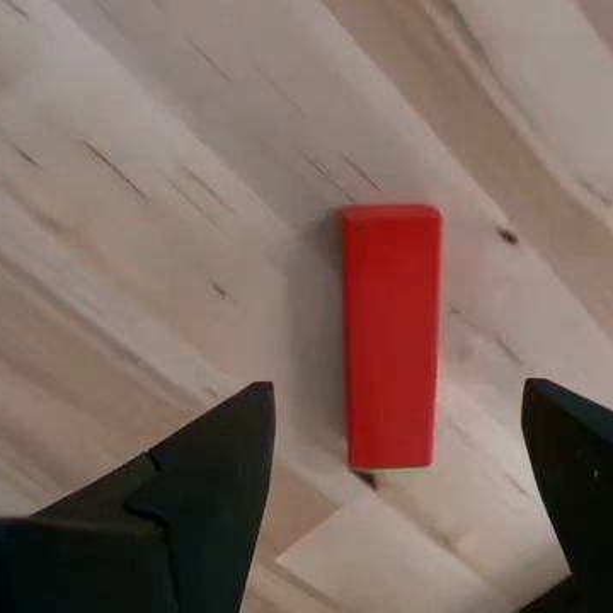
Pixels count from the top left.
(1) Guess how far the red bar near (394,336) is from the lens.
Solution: Close to 146 millimetres.
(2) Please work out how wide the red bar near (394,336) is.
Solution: Roughly 25 millimetres.
